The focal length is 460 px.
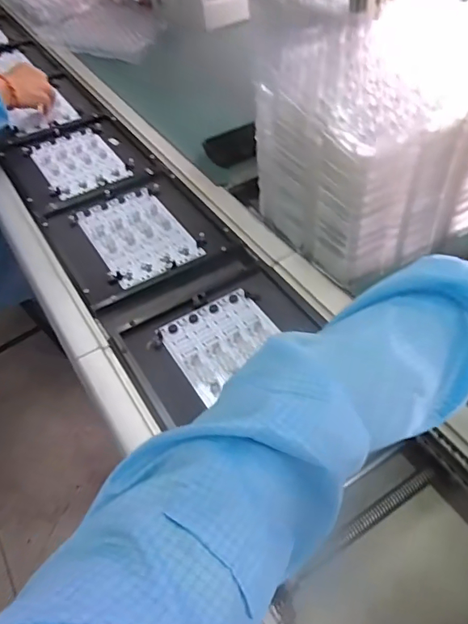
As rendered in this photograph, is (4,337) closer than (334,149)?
No

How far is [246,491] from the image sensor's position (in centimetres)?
23.4

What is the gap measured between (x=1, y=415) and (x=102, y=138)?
96.1 cm

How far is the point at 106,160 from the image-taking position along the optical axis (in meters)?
0.915

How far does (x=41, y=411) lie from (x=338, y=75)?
4.505 ft

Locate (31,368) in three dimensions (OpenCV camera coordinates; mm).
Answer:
(-634, 184, 1507)

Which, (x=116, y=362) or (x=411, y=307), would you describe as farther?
(x=116, y=362)

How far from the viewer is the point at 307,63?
1.889 feet

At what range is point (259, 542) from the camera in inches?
8.98

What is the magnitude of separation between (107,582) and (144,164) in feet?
2.610

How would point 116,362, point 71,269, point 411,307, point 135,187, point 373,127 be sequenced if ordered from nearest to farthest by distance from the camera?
1. point 411,307
2. point 373,127
3. point 116,362
4. point 71,269
5. point 135,187

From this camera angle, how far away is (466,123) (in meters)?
0.538

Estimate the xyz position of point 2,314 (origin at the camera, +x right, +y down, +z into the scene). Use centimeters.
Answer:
(-66.4, 1.3, 139.9)

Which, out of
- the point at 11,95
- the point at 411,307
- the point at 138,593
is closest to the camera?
the point at 138,593

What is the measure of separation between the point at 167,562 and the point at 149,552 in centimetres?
1.0

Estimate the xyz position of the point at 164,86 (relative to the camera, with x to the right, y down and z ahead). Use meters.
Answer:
(-0.149, -0.495, 1.101)

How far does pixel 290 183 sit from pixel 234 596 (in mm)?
532

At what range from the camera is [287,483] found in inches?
10.02

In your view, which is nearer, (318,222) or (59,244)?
(318,222)

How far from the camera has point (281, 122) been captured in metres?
0.587

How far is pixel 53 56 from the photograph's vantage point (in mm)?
1292

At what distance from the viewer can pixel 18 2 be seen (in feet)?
5.005

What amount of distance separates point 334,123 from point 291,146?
0.262ft
